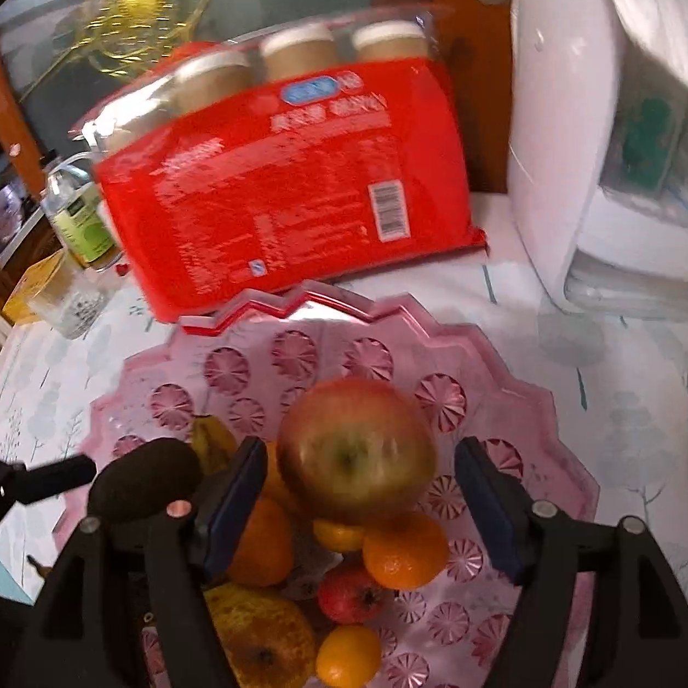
The red apple at (354, 444) has a width of 6 cm.
